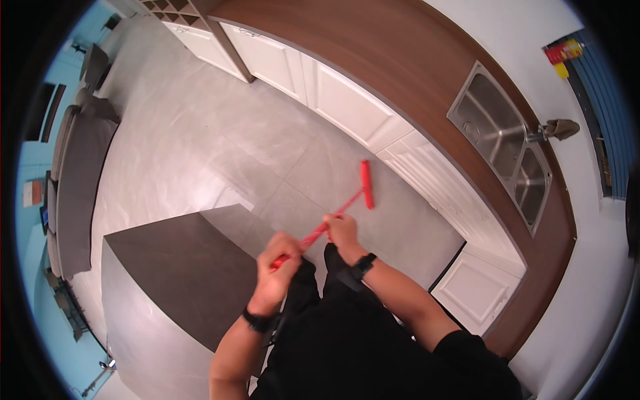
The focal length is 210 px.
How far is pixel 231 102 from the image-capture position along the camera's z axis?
50.41 inches

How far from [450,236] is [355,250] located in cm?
133.3

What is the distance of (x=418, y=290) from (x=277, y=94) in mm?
1440

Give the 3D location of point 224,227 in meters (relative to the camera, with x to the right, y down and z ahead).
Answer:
(-0.739, 0.116, 1.323)

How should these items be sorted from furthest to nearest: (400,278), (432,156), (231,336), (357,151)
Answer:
(357,151)
(432,156)
(400,278)
(231,336)

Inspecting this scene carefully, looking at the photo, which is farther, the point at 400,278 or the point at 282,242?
the point at 400,278

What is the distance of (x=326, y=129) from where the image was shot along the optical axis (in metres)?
1.329

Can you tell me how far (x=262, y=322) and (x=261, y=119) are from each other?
1355 mm

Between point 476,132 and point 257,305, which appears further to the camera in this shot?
point 476,132

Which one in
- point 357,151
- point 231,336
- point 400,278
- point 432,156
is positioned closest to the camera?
point 231,336

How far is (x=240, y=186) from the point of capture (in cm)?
137.3

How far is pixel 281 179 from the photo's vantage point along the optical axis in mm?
1373

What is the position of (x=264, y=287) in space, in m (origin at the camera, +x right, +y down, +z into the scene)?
(-0.108, 0.128, 0.318)

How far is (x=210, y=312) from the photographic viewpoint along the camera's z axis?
2.208ft

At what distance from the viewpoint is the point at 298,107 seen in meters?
1.287

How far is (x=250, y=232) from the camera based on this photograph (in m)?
1.385

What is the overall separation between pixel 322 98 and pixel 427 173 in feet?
2.151

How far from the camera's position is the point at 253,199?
1397 mm

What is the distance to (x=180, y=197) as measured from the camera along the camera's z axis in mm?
1302

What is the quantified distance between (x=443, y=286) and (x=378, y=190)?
894 mm

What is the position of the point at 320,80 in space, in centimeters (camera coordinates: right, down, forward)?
(-3.4, -56.4, 75.5)

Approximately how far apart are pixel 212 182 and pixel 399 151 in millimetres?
1272

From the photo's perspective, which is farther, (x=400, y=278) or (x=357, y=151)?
(x=357, y=151)
